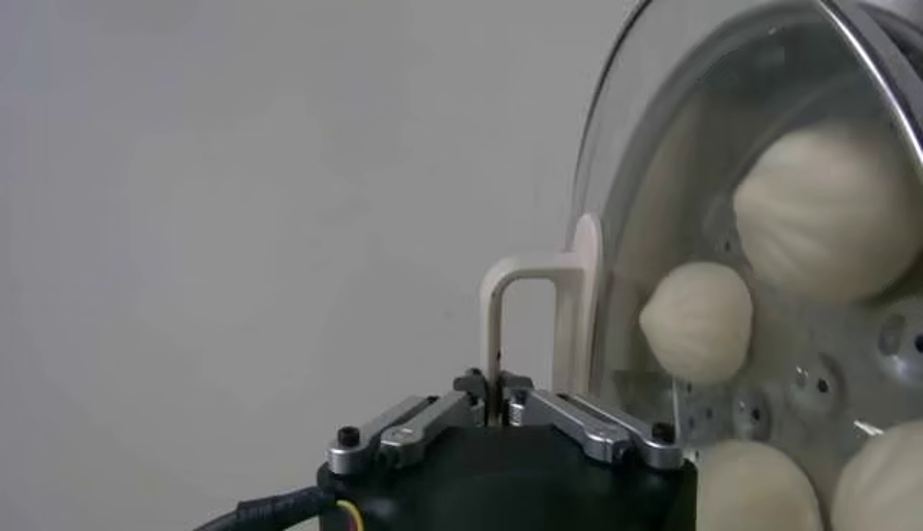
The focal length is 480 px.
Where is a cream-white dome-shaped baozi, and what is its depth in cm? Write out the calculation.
Position in the image: (828, 205)
Edge pixels: (828, 123), (828, 300)
Apparent size = 300 − 123 = 177 px
Real size ≈ 7.3 cm
Depth = focal length × real size / apparent size = 480 × 7.3 / 177 = 19.8 cm
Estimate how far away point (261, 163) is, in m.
0.51
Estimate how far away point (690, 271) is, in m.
0.29
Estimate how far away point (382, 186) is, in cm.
51.2
